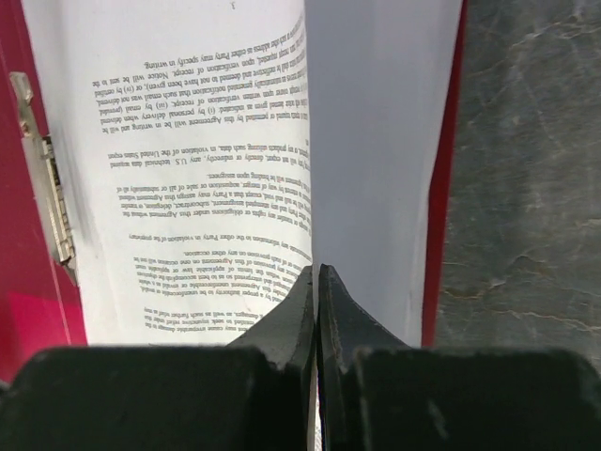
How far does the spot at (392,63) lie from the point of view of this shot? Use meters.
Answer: The camera is 0.144 m from the spot at (392,63).
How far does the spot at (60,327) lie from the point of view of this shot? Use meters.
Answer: The camera is 0.301 m from the spot at (60,327).
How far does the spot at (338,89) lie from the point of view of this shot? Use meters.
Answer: The camera is 0.154 m from the spot at (338,89).
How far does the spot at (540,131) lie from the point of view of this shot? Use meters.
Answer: The camera is 0.135 m from the spot at (540,131).
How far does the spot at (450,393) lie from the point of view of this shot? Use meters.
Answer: The camera is 0.030 m from the spot at (450,393).
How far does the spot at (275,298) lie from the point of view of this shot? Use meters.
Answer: The camera is 0.195 m from the spot at (275,298).
